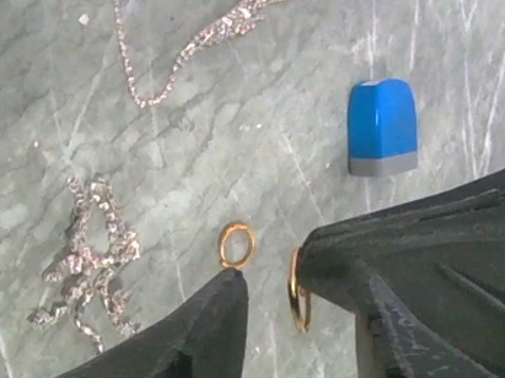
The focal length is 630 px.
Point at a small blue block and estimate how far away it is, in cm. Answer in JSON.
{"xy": [379, 102], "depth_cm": 33.8}
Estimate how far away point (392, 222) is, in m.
0.158
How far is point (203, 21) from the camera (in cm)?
26.5
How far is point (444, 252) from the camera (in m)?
0.150
